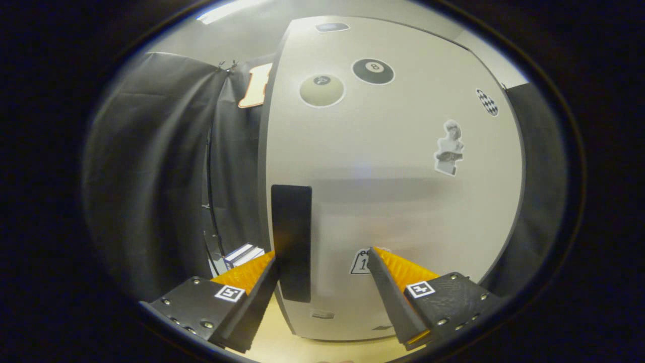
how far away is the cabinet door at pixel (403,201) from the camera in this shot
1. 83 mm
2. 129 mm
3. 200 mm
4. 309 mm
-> 2. 129 mm
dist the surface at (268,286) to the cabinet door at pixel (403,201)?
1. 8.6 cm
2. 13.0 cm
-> 2. 13.0 cm
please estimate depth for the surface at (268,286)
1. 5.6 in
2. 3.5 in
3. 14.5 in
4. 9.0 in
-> 2. 3.5 in
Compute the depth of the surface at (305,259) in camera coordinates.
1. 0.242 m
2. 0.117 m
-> 2. 0.117 m
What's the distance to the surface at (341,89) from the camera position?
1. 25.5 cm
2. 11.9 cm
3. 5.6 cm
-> 2. 11.9 cm
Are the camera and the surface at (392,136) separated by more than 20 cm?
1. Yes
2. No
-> 2. No
